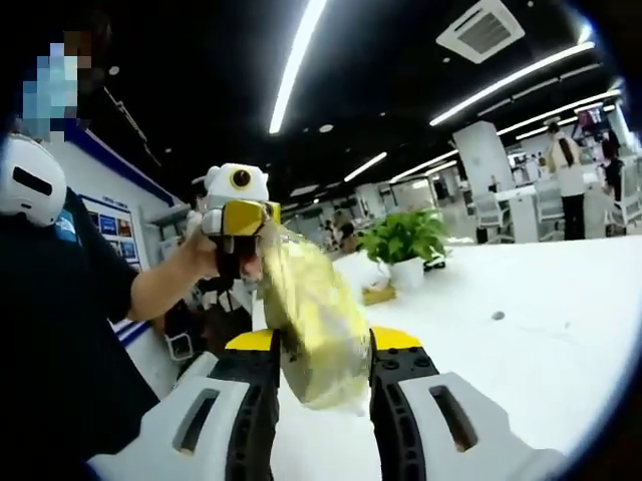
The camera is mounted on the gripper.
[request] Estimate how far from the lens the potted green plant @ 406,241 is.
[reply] approximately 735mm
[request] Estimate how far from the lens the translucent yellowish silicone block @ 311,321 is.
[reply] approximately 90mm
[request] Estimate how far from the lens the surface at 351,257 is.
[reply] approximately 1894mm
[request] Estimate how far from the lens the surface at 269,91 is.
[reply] approximately 2058mm
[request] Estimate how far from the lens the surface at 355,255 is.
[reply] approximately 1922mm
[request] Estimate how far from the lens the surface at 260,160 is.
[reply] approximately 3799mm
